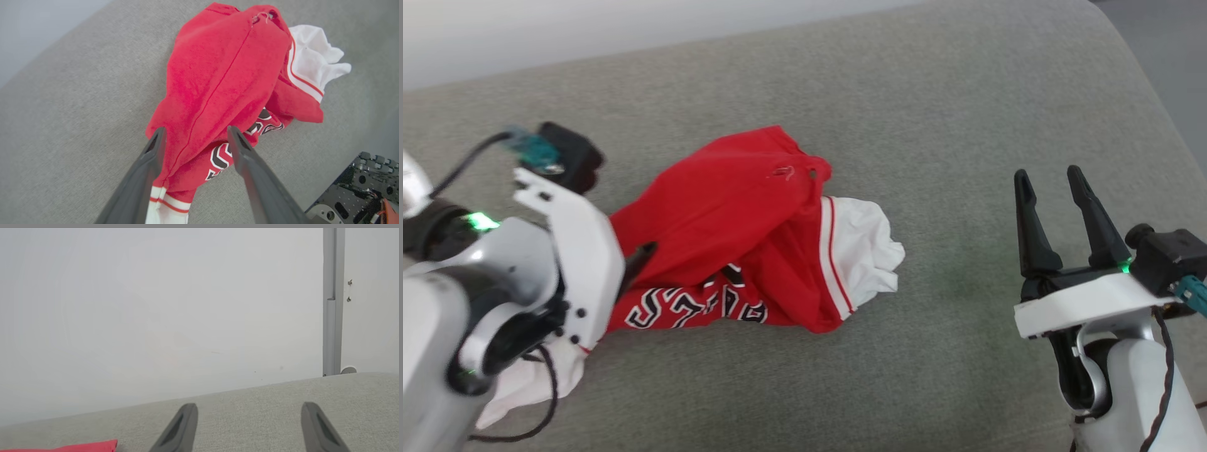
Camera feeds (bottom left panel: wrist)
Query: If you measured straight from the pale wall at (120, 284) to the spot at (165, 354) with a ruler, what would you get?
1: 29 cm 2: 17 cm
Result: 2
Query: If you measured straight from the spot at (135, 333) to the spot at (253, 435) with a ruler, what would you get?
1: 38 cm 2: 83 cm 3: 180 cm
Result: 1
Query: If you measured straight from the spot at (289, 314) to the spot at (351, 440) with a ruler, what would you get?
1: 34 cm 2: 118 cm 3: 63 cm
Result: 1
